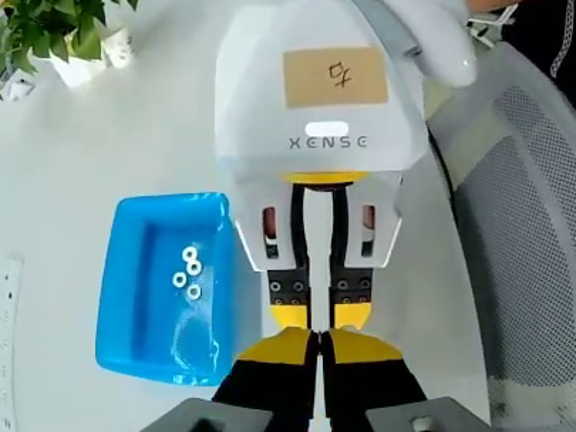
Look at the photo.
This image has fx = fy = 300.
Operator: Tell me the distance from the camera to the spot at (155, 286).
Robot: 11.1 inches
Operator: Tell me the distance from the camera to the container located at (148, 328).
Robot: 10.3 inches
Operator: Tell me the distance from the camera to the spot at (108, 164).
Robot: 14.4 inches
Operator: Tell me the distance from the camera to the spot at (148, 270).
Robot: 11.4 inches
